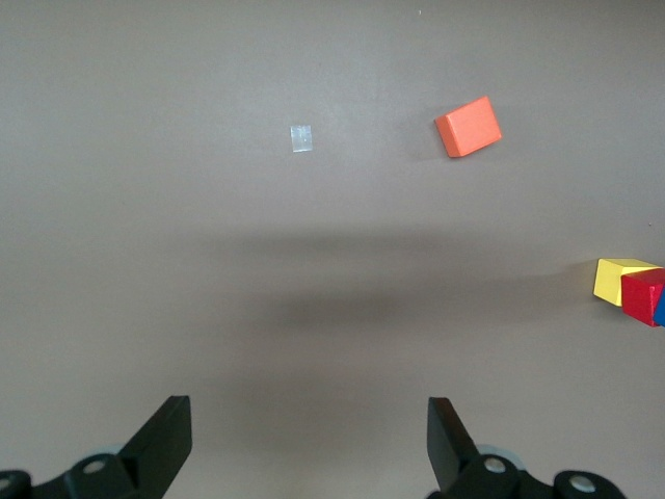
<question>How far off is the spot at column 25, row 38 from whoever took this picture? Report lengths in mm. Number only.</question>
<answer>456</answer>
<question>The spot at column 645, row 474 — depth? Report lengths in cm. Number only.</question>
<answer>59.2</answer>
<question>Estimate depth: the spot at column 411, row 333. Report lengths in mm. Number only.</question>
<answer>539</answer>
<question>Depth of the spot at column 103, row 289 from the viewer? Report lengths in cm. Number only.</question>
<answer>52.2</answer>
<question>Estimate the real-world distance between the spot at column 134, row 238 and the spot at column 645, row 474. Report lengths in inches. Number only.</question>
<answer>31.3</answer>
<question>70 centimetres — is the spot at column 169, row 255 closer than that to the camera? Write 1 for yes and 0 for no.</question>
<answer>1</answer>
